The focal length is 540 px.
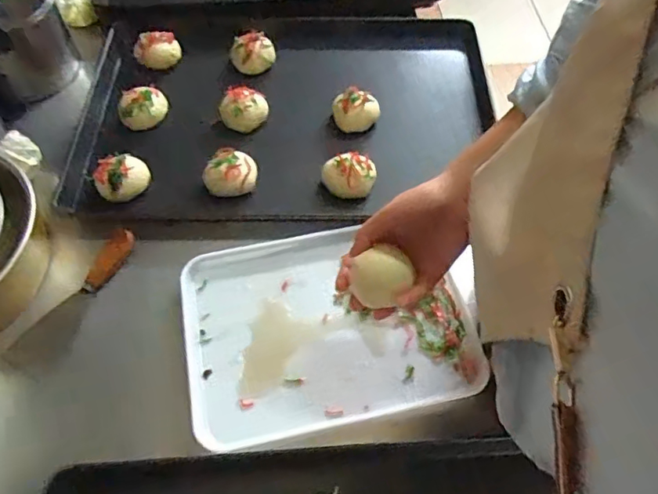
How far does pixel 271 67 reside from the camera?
852 millimetres

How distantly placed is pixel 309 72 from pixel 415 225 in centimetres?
47.0

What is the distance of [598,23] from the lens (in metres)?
0.285

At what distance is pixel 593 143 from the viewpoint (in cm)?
26.5

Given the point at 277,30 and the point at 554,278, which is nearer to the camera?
the point at 554,278

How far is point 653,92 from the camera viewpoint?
0.790 ft

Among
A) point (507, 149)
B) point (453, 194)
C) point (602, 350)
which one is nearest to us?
point (602, 350)

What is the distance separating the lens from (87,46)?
35.36 inches

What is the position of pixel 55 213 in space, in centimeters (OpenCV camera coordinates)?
(-34.0, -4.1, 66.6)

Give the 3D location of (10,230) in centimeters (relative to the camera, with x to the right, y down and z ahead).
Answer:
(-38.7, -2.0, 65.2)

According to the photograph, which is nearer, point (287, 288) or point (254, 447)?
point (254, 447)

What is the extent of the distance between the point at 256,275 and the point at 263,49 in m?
0.383

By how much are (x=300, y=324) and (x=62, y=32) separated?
0.593 metres

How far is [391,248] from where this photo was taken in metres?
0.513

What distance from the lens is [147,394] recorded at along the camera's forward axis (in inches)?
25.97

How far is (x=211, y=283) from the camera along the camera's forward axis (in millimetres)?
658

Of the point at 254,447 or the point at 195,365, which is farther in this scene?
the point at 195,365

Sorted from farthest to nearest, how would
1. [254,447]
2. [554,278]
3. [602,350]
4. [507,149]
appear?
[254,447] > [507,149] > [554,278] > [602,350]

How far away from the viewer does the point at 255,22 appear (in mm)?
878

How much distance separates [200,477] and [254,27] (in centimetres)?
67.9

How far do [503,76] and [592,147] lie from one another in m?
1.952

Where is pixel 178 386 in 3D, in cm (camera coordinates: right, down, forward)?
(-18.9, 17.6, 67.4)

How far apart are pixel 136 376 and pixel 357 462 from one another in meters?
0.294
